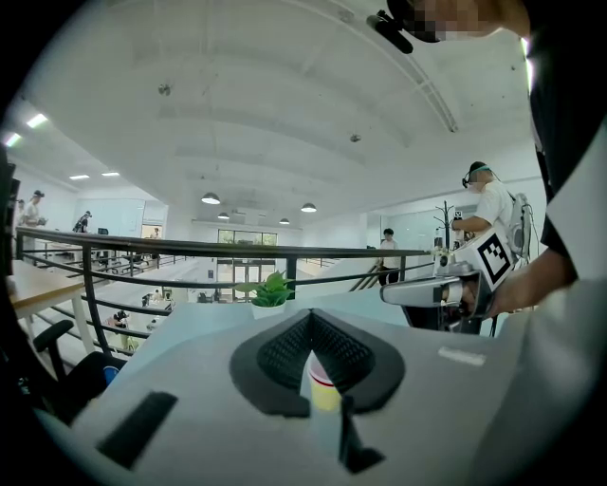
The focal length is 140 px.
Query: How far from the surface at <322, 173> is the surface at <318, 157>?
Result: 2.6 feet
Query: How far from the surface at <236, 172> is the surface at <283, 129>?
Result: 7.4 feet
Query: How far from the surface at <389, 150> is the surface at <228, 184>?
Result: 16.9 feet
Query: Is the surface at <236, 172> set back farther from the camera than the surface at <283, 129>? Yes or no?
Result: Yes
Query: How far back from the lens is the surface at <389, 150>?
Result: 10.0 feet
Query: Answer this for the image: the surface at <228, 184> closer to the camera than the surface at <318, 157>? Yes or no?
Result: No
